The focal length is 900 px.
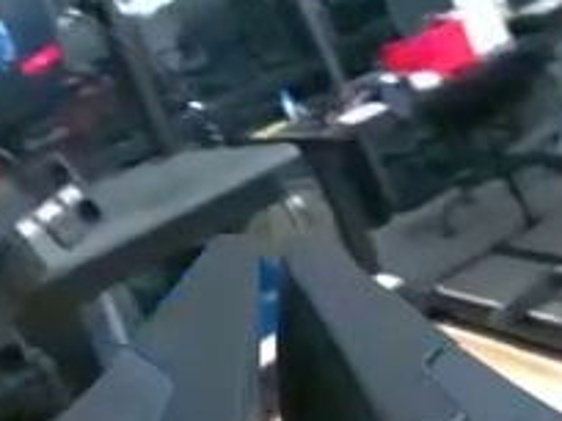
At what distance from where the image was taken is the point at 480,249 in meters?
3.59

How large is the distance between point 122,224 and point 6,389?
0.51 meters

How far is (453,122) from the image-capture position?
3.97 meters

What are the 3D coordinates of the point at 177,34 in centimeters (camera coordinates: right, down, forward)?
(-44.2, -75.1, 371.3)

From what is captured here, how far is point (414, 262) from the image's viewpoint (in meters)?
3.74

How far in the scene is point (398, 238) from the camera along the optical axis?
408.6 centimetres

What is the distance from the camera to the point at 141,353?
0.07m

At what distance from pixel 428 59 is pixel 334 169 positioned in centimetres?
43.4

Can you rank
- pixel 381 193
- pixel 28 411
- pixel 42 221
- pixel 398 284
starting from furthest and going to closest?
1. pixel 381 193
2. pixel 398 284
3. pixel 28 411
4. pixel 42 221

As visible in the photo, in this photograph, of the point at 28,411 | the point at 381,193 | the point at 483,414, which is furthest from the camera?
the point at 381,193

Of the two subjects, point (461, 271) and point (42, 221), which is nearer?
point (42, 221)

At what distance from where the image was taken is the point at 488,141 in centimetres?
404.5

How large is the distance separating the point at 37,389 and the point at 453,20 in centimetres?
219.9

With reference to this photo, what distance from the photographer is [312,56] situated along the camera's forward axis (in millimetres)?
3932

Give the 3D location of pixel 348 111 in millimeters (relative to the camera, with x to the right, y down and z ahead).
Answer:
(192, -297, 2654)

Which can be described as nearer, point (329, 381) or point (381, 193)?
point (329, 381)

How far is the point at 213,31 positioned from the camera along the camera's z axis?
148.43 inches

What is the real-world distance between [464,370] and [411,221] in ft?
13.64

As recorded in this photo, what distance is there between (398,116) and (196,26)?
1496 mm

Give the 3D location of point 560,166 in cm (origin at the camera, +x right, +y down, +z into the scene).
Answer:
(118.1, -20.1, 397.1)

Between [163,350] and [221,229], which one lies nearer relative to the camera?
[163,350]

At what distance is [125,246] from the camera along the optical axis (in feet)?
3.59

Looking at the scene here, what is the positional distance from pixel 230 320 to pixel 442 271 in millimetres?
3521
